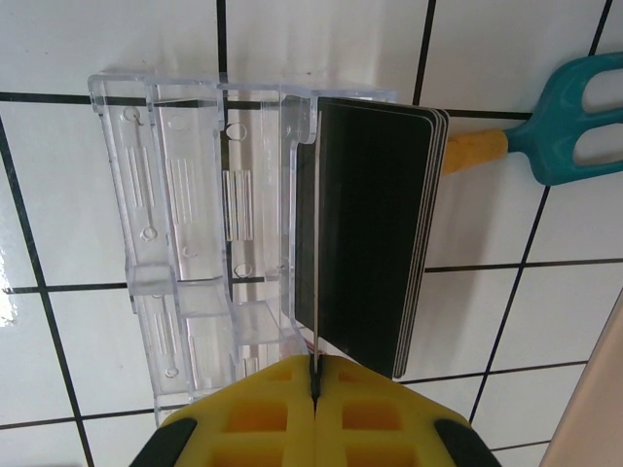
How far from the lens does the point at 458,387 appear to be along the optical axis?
0.310m

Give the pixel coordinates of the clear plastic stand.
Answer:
[195, 243]

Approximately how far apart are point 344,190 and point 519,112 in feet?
0.529

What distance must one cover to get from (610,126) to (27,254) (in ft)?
1.118

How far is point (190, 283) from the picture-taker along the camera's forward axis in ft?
0.731

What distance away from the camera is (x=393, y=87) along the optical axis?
0.651 feet

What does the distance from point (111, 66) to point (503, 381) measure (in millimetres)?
351

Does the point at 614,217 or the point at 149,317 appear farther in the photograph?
the point at 614,217

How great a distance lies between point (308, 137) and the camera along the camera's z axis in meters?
0.107

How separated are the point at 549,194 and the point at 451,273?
8.0 cm

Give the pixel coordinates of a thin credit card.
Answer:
(316, 282)

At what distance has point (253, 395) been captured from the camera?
0.071 metres

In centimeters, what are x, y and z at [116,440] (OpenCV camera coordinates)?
(-13.4, 14.2, 26.4)

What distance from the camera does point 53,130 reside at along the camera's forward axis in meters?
0.177

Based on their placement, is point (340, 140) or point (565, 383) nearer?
point (340, 140)

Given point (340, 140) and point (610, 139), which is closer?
point (340, 140)

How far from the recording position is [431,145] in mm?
93

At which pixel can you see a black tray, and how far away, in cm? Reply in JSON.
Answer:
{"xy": [375, 224], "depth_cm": 11.1}

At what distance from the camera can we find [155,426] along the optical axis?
265 millimetres

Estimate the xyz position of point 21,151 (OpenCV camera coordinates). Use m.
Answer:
(-0.135, -0.040, 0.178)

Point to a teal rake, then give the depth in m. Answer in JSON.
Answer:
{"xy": [574, 136], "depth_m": 0.223}
